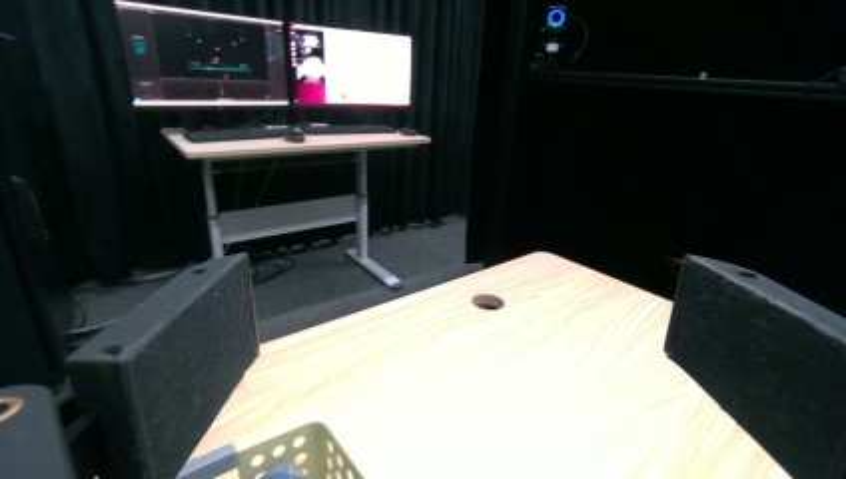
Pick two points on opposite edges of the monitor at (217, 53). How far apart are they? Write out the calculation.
True size ≈ 60.6 cm
Opposite edges: (124, 53), (284, 53)
Size in the image = 284 − 124 = 160 px
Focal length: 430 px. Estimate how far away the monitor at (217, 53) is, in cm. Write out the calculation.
Depth = focal length × true size / size in the image = 430 × 60.6 / 160 = 162.9 cm
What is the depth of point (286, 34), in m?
1.872
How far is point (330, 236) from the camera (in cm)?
270.3
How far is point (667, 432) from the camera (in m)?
0.438
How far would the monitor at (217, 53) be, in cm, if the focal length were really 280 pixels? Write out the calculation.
Depth = focal length × true size / size in the image = 280 × 60.6 / 160 = 106.0 cm
